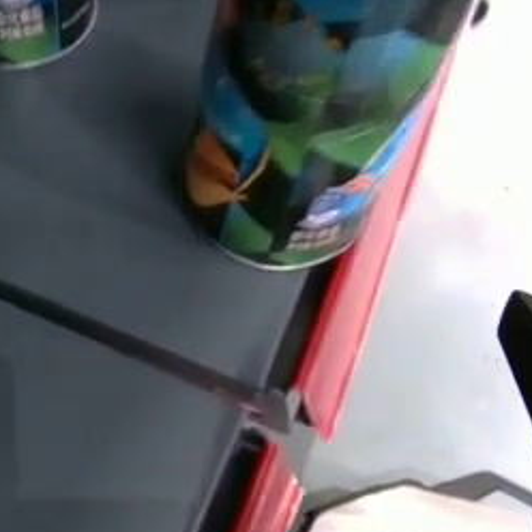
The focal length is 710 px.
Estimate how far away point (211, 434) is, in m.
0.21
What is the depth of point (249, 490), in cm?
21.3
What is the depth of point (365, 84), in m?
0.17
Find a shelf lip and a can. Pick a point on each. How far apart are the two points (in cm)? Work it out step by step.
Shelf lip: pixel (342, 324), depth ≈ 24.4 cm
Can: pixel (342, 18), depth ≈ 15.5 cm
Offset in the image plane ≈ 6.7 cm
Depth offset = 24.4 - 15.5 = 8.9 cm
Total distance = √(offset in the image plane² + depth offset²) = √(6.7² + 8.9²) = 11.1 cm
